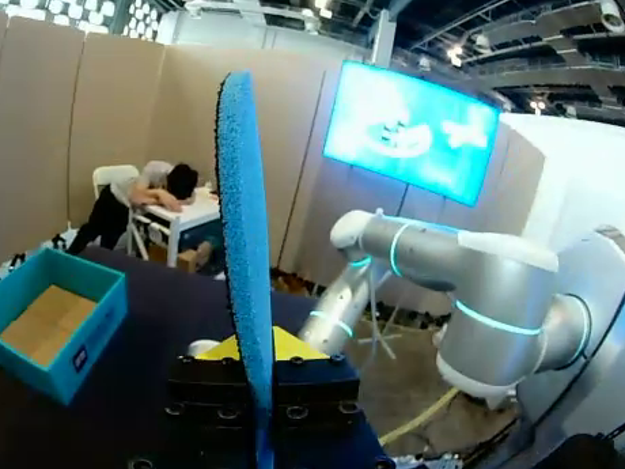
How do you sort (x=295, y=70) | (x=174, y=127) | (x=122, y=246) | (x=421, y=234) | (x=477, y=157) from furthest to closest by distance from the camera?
(x=174, y=127) > (x=295, y=70) > (x=122, y=246) > (x=477, y=157) > (x=421, y=234)

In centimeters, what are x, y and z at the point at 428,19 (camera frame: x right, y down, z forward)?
(229.4, -372.3, 378.6)

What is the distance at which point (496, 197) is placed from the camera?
2081 mm

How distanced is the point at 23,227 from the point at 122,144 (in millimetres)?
1160

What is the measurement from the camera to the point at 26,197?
1.307m

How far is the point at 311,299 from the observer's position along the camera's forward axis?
41.87 inches

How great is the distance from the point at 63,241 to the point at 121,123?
47.19 inches

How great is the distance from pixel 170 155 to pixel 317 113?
135.4cm

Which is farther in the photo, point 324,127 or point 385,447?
point 324,127

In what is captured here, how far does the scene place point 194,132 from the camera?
219.0 cm

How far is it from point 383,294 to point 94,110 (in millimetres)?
2934

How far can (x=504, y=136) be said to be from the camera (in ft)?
6.150

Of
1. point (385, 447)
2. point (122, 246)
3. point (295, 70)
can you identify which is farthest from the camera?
point (295, 70)

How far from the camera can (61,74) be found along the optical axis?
1253mm

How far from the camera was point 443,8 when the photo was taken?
328.7 cm

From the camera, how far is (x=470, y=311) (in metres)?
0.282

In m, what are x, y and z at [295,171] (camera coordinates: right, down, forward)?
(-0.127, -0.487, 2.209)

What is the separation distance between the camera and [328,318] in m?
0.557

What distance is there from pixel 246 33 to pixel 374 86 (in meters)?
5.760

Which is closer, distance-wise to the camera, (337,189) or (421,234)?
(421,234)

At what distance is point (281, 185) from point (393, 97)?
3.666ft

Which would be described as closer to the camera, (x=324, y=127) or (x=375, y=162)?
(x=375, y=162)

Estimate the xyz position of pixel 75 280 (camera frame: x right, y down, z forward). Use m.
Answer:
(-0.675, 0.148, 0.616)
